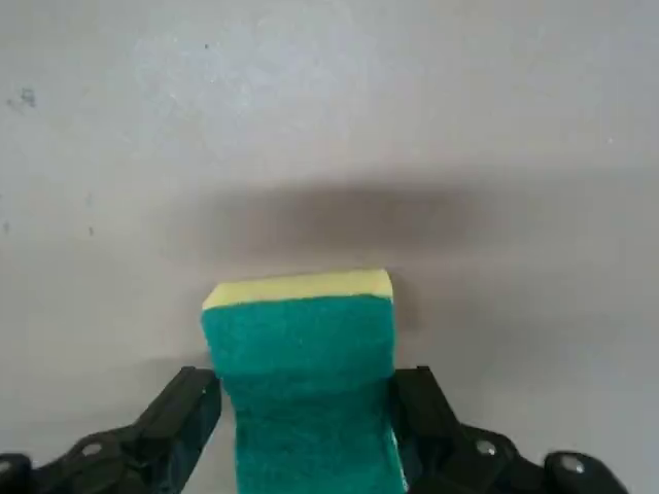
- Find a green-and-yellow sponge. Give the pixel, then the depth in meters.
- (x=309, y=391), 0.138 metres
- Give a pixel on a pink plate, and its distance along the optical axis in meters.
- I don't see a pink plate.
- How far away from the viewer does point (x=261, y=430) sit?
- 0.144 metres
